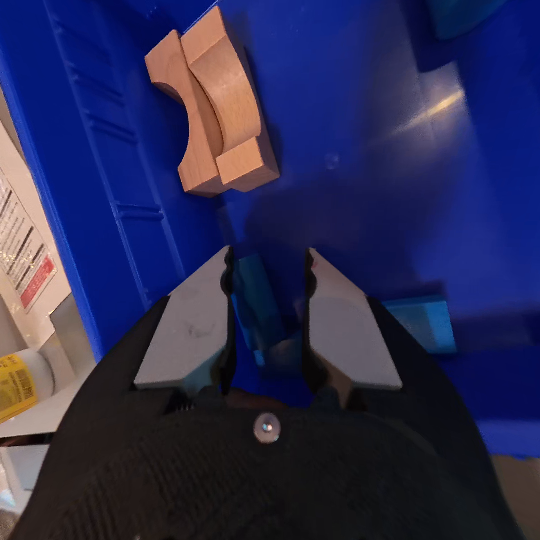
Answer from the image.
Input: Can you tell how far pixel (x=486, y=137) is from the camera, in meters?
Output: Depth: 0.114 meters.
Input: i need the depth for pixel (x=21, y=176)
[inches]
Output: Its depth is about 11.1 inches.
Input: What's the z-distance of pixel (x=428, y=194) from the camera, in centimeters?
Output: Roughly 12.6 centimeters from the viewpoint.
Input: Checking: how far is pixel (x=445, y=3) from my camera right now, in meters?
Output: Roughly 0.095 meters from the viewpoint.
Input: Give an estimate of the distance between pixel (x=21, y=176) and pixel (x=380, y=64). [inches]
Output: Roughly 15.8 inches in a straight line.
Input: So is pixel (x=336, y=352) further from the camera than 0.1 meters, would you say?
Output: Nope.
